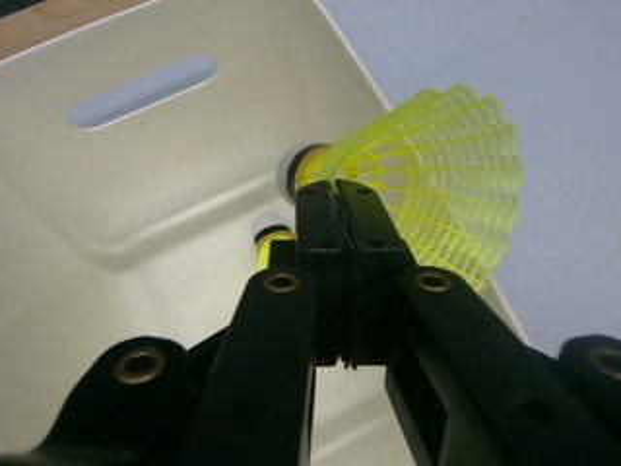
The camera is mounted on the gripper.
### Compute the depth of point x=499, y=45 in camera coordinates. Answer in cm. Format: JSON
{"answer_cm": 35}

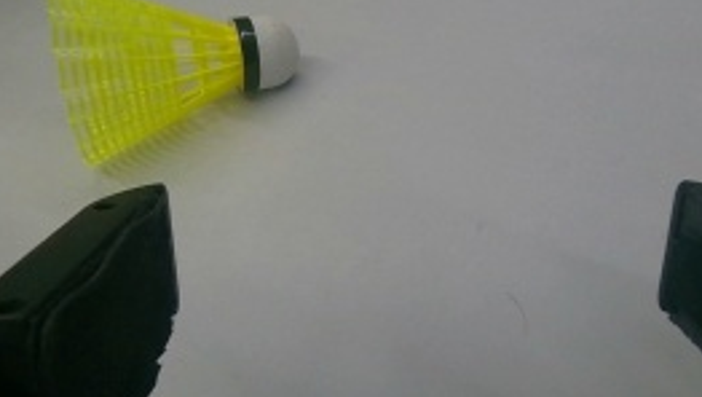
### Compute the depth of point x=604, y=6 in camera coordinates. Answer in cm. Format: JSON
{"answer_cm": 22}

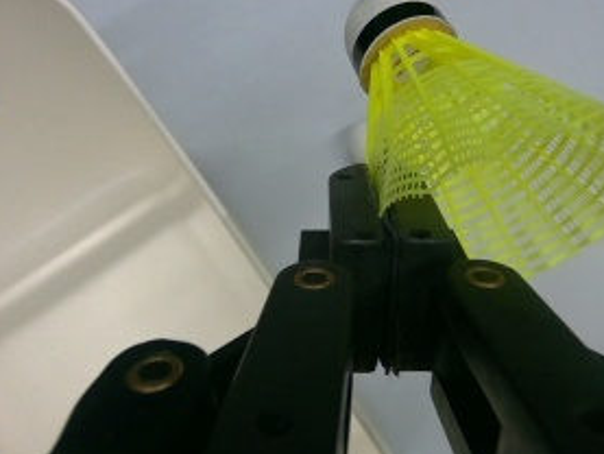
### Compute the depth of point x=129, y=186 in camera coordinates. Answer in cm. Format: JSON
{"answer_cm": 27}

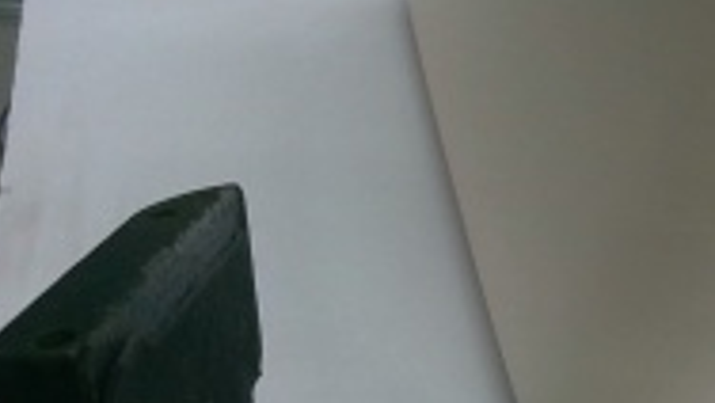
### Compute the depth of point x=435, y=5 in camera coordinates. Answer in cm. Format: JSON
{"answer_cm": 29}

